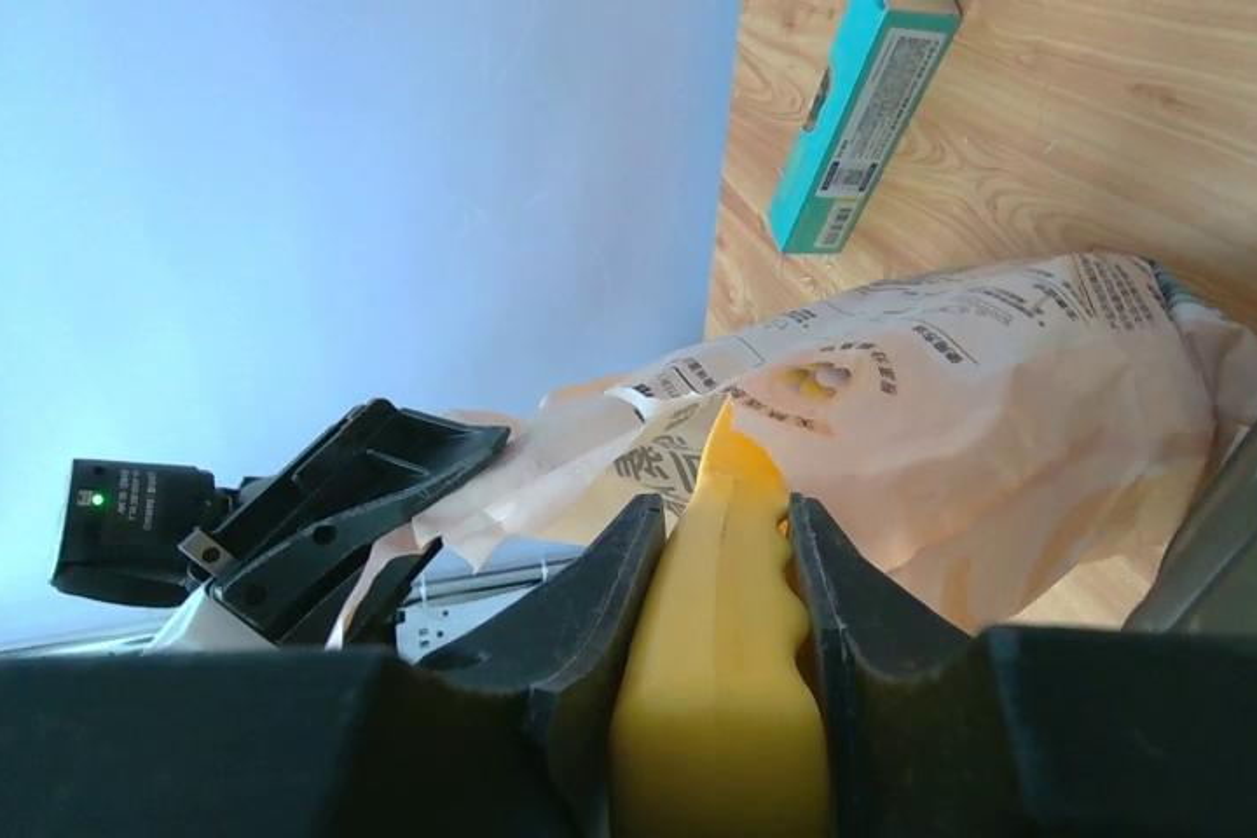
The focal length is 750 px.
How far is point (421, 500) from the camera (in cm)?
28.7
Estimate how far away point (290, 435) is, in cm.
81.1
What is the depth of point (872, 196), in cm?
50.8
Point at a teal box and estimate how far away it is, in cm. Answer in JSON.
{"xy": [896, 34], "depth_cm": 40.4}
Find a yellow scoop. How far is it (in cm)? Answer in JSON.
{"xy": [716, 723], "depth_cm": 7.5}
